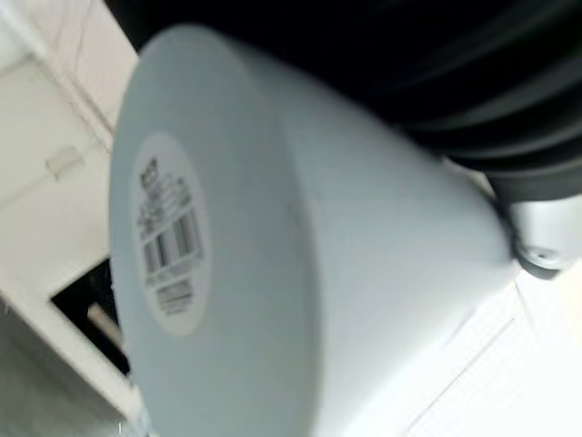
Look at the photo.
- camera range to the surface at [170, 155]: 2.7 inches.
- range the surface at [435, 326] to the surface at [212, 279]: 2.2 inches.
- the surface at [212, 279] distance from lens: 2.6 inches.
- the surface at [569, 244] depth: 3.2 inches.
